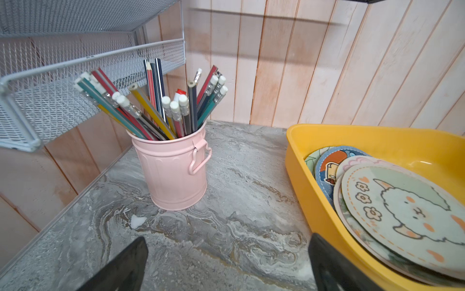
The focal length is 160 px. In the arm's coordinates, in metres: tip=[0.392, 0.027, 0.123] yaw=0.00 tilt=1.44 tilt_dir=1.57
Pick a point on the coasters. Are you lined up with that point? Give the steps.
Coasters: at (402, 209)
Spot straight below the gripper: below the picture
Gap right in the picture ~ 0.241 m
Gap up in the picture ~ 0.088 m
Picture right, in the arm's axes = (cos(yaw), sin(yaw)) = (cos(0.00), sin(0.00)) = (1.000, 0.000)
Picture up, in the arm's axes = (-sin(yaw), cos(yaw)) = (0.000, 1.000)
Move = gap right * picture right + gap up * picture up = 0.241 * (1.000, 0.000) + 0.088 * (0.000, 1.000) = (0.241, 0.088) m
New position = tip + move = (0.392, 0.027) + (0.241, 0.088) = (0.633, 0.115) m
Distance to move = sqrt(0.241**2 + 0.088**2) = 0.257 m
Lined up (within 0.02 m)? 0.257 >= 0.02, so no
